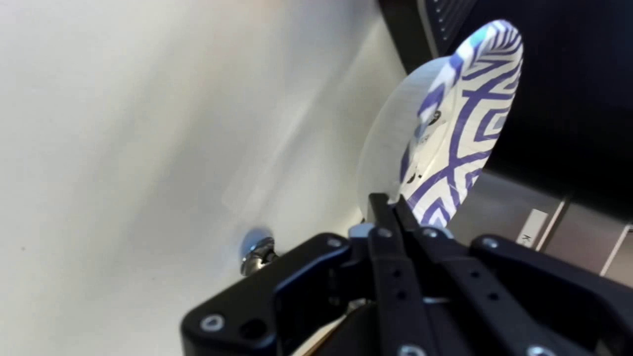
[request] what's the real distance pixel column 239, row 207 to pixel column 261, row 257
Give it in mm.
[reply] around 47 millimetres
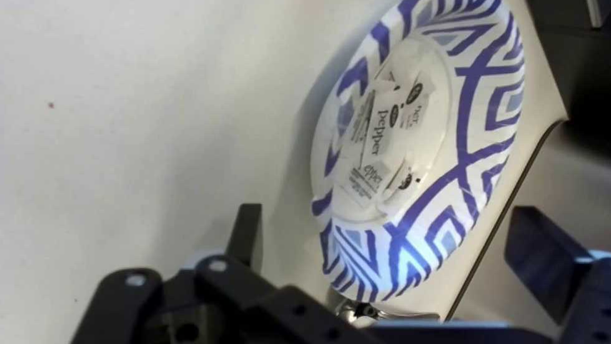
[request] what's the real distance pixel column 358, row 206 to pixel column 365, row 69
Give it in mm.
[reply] around 92 millimetres
